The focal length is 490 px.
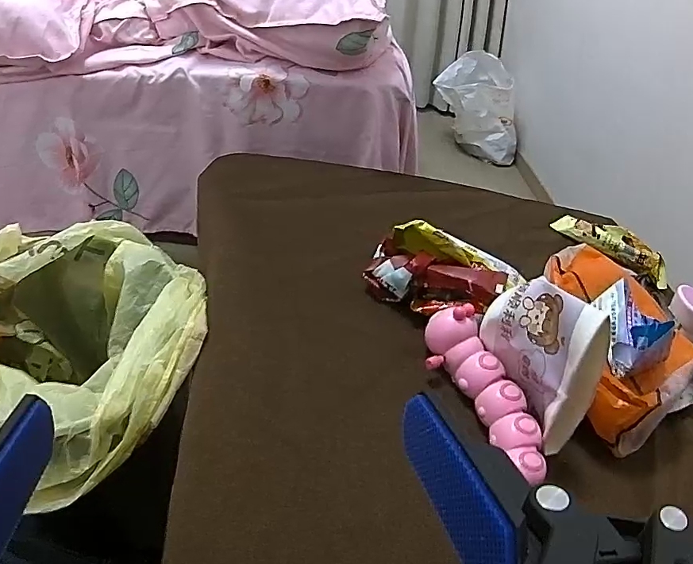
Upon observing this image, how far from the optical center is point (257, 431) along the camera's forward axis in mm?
248

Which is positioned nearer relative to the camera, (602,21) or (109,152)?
(109,152)

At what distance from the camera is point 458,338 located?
0.306 m

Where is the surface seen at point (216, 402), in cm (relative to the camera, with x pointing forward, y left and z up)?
(25.6, 7.0, -6.7)

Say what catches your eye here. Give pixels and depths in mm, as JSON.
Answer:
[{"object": "brown-covered table", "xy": [311, 562], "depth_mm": 199}, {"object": "yellow-lined trash bin", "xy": [41, 355], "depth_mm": 335}]

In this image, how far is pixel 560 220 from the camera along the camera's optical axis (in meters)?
0.554

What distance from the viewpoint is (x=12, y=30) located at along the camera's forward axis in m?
0.467

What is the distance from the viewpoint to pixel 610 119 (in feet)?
4.048

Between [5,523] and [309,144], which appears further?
[309,144]

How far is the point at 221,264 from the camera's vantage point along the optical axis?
0.352 m

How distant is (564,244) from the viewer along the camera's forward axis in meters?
0.522

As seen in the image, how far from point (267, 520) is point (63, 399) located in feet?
0.461

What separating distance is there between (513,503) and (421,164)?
1.808 metres

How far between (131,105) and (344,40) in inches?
11.53

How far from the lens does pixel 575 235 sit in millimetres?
531

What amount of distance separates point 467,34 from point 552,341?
224.0 cm

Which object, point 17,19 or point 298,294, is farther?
point 17,19

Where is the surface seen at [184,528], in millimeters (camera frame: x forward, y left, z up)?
(196, 69, -115)
